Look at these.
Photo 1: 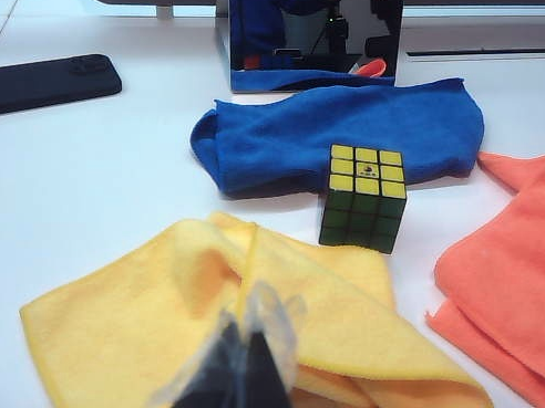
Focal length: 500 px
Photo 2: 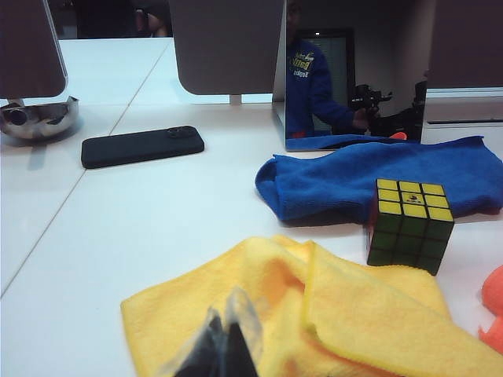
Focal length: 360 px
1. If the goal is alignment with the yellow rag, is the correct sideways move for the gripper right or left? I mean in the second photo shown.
right
